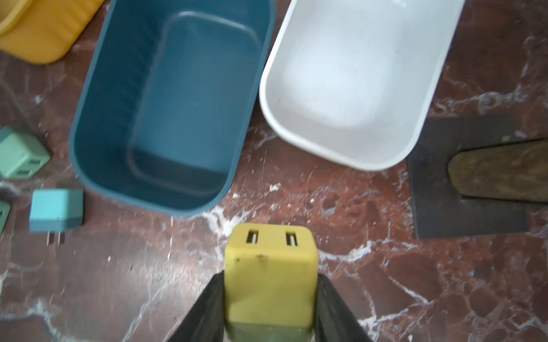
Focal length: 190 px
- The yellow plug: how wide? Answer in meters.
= 0.039
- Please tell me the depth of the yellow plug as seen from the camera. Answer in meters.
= 0.079
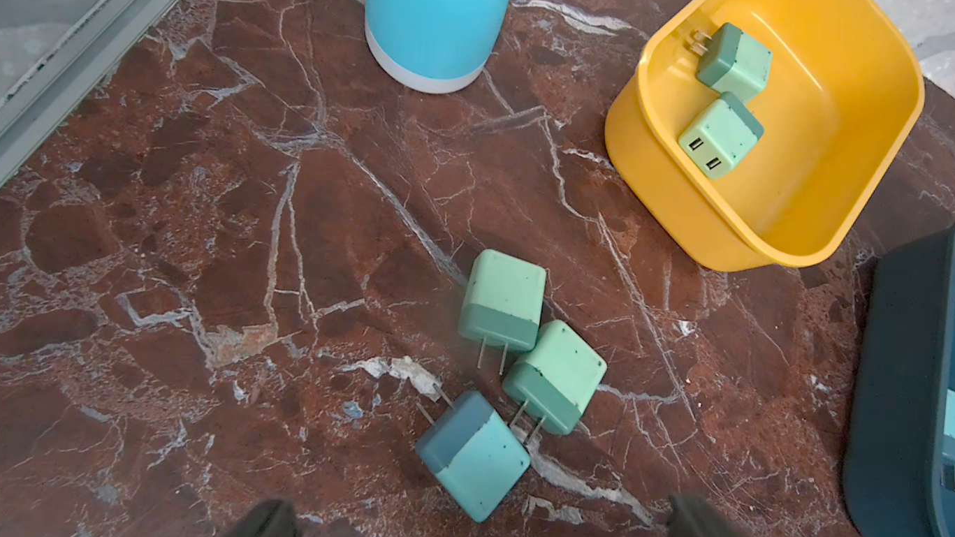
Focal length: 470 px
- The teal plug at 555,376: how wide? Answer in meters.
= 0.043
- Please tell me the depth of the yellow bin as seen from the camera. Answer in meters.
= 0.397
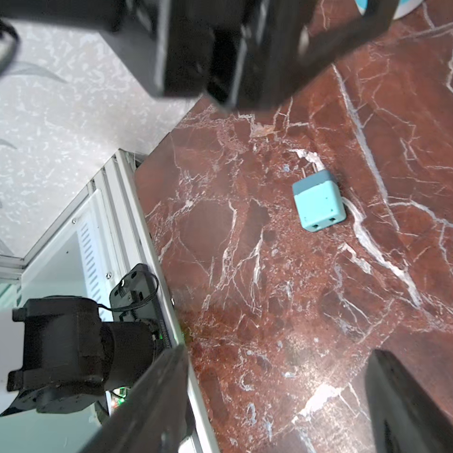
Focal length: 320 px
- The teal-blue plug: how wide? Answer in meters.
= 0.043
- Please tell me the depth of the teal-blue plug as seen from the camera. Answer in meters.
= 0.304
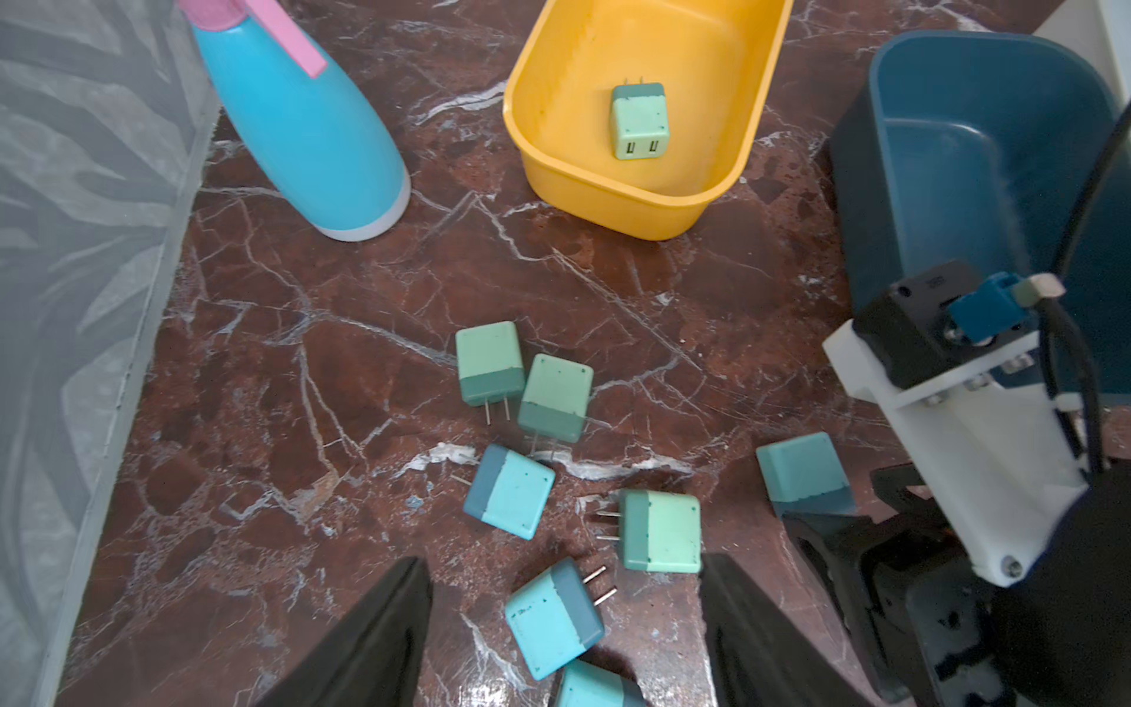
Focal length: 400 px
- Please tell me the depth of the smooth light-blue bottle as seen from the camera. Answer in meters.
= 0.226
